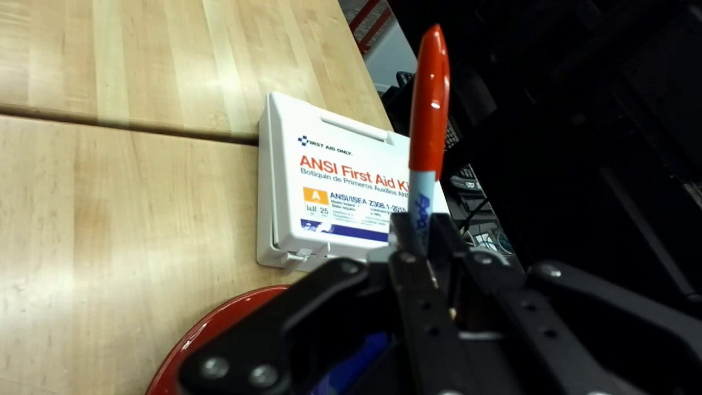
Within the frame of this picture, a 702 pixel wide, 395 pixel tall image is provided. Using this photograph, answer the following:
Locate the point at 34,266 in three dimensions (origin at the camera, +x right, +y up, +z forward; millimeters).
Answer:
(-229, -50, 291)

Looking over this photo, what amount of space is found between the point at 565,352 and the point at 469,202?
1.075 metres

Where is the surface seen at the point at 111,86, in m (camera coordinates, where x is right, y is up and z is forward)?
(-0.241, 0.111, 0.405)

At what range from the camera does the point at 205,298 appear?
34.8 centimetres

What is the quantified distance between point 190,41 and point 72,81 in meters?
0.155

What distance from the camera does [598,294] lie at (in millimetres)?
109

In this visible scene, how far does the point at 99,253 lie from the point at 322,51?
18.33 inches

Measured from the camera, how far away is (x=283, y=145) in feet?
1.309

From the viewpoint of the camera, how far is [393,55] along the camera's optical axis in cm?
196.5

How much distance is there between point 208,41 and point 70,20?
5.81 inches

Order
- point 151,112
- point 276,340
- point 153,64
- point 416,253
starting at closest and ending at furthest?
point 276,340 < point 416,253 < point 151,112 < point 153,64

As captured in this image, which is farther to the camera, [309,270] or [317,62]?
[317,62]

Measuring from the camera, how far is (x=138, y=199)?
14.15 inches

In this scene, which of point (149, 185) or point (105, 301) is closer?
point (105, 301)

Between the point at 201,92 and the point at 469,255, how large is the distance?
421 mm

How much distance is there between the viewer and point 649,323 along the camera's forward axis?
98 millimetres

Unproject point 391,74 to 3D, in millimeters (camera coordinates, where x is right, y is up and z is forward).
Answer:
(198, 607, 1992)

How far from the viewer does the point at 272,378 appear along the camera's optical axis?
0.275ft

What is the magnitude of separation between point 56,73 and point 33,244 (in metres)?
0.178

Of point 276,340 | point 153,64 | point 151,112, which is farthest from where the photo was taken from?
point 153,64

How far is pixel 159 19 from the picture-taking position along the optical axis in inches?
19.30

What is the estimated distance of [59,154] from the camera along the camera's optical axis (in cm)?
34.2

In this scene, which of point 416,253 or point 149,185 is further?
point 149,185
